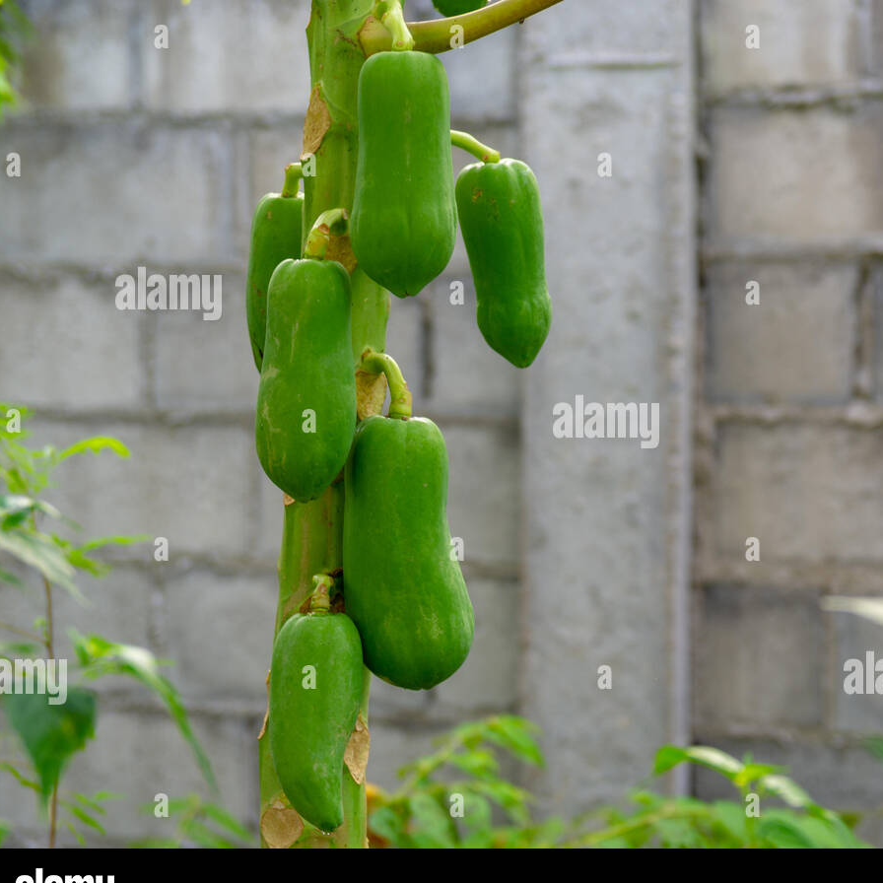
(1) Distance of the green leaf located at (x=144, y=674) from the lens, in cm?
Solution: 124.5 cm
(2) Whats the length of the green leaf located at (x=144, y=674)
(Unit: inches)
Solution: 6.8 in
